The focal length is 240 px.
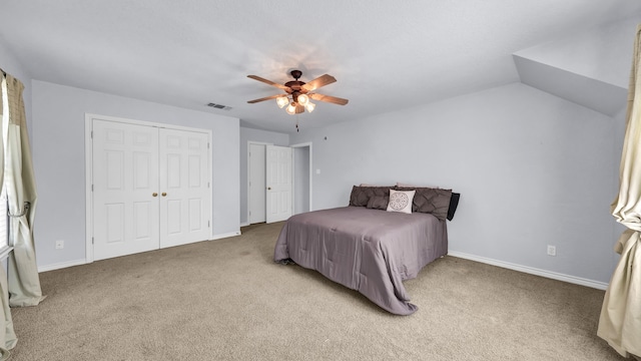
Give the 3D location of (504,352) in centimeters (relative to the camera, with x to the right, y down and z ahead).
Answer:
(122, 114, 159)

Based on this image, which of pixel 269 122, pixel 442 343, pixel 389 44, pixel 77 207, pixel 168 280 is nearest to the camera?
pixel 442 343

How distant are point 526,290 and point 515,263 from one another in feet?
2.14

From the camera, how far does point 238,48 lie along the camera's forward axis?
215 centimetres

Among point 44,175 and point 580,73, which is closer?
point 580,73

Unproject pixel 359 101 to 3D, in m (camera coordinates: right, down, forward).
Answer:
(0.60, -1.22, 3.70)

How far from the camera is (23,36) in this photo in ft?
6.51

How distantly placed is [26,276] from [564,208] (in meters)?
5.45

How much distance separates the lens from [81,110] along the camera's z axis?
3.20 metres

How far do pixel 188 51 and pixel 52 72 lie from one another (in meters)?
1.86

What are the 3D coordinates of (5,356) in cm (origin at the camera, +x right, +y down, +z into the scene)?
(-202, 113, 153)

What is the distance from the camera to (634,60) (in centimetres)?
155

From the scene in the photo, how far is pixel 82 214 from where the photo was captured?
324cm

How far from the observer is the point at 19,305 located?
2.12 metres

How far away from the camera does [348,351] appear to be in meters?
1.61

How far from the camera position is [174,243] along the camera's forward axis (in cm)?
400

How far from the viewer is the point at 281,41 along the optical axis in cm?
203

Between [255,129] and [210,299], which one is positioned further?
[255,129]

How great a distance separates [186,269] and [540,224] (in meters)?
4.33

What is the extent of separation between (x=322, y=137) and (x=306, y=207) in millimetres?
1968

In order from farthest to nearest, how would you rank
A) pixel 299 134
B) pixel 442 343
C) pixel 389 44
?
1. pixel 299 134
2. pixel 389 44
3. pixel 442 343

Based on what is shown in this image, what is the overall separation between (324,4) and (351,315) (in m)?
2.37

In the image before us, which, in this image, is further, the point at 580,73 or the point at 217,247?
the point at 217,247
